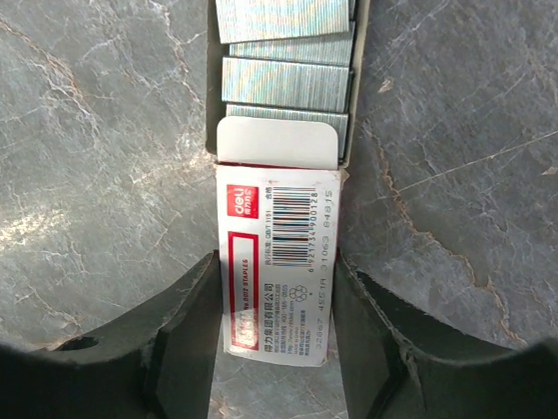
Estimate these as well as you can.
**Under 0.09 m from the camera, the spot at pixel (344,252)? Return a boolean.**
false

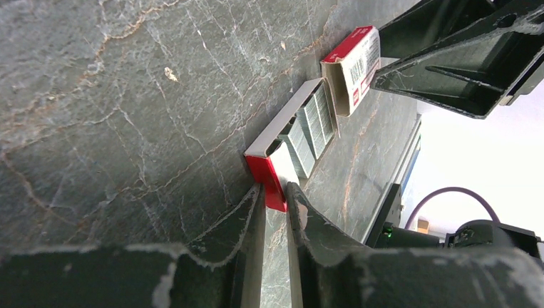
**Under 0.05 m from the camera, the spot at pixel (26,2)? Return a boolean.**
false

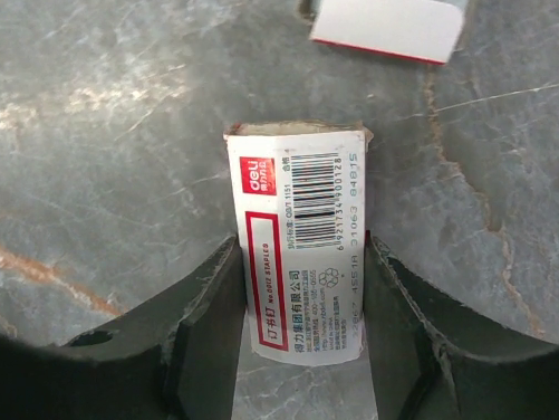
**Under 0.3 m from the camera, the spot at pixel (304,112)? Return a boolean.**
true

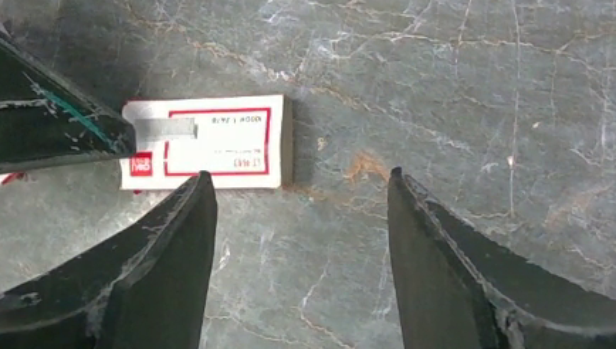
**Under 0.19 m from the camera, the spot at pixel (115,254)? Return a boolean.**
true

